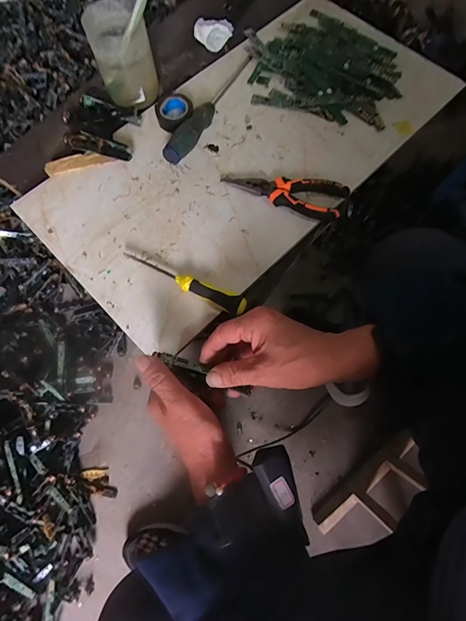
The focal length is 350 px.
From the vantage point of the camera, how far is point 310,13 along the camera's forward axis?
56.1cm

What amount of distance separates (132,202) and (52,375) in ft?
1.648

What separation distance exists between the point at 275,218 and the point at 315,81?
231 mm

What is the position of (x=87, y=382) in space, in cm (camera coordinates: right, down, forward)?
(-33.1, 16.3, 78.8)

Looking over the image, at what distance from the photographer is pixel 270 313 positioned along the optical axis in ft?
1.036

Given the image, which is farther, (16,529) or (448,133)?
(448,133)

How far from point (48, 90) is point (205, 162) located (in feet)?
2.782

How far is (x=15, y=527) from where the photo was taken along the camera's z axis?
2.122ft

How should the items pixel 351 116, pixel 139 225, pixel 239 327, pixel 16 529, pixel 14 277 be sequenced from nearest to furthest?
pixel 239 327
pixel 139 225
pixel 351 116
pixel 16 529
pixel 14 277

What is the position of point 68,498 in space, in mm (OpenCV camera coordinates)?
(-329, 377, 695)

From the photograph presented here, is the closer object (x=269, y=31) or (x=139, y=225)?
(x=139, y=225)

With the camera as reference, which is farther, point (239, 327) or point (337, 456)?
point (337, 456)

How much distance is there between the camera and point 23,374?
0.753 metres

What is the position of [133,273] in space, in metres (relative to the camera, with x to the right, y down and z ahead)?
(-0.119, -0.044, 0.415)

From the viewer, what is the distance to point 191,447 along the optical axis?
0.298m

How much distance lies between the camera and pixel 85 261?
418mm

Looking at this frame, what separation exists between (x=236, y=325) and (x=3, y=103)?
3.859ft

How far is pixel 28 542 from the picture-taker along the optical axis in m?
0.655

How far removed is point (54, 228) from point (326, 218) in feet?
1.113

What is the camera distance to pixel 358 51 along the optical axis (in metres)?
0.518

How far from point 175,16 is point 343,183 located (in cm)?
41.8

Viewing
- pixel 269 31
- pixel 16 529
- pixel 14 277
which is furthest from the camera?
pixel 14 277

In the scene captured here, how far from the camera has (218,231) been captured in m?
0.437
